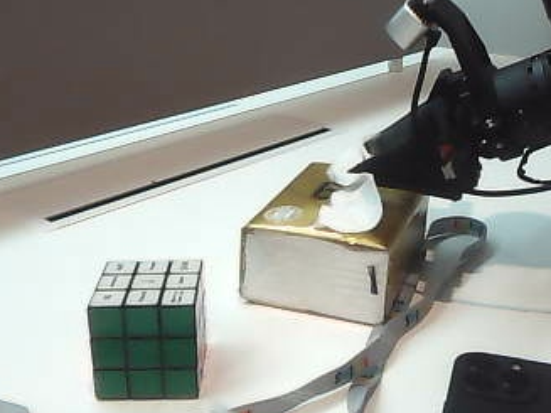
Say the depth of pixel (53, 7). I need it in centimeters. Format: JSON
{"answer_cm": 73.0}
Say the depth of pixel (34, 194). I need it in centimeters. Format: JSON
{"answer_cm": 71.0}
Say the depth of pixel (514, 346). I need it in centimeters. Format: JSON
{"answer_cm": 46.8}
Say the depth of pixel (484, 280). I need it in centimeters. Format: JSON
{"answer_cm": 54.6}
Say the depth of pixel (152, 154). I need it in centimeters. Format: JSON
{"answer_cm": 82.0}
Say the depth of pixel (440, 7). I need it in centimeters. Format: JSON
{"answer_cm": 48.2}
